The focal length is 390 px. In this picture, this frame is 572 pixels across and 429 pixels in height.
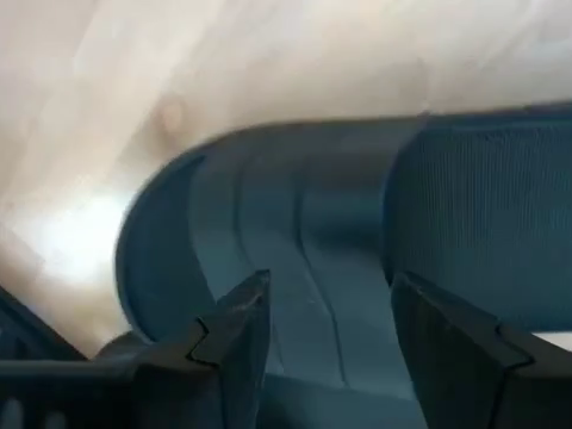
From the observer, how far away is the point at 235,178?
0.461ft

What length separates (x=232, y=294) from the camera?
8.7 cm

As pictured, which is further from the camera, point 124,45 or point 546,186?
point 124,45

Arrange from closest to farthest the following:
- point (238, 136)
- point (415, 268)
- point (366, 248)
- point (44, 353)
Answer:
point (366, 248) → point (415, 268) → point (238, 136) → point (44, 353)

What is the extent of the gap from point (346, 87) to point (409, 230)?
6.8 centimetres

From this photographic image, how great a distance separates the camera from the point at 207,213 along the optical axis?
0.474 ft

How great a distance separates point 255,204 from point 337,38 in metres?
0.078

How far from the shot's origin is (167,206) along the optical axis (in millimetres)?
171

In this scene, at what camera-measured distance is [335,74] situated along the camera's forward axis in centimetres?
16.3

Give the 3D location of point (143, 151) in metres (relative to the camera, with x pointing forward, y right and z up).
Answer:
(0.200, -0.074, 0.032)

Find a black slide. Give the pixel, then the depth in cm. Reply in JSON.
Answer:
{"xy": [308, 227], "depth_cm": 12.4}

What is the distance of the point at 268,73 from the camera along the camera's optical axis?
16.9 cm

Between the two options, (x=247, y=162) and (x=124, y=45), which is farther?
(x=124, y=45)

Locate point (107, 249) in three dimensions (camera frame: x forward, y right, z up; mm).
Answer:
(234, -109, -21)

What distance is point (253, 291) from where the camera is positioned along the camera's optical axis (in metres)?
0.089

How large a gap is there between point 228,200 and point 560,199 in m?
0.114

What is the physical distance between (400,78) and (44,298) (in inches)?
10.60

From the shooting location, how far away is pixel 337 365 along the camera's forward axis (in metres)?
0.139
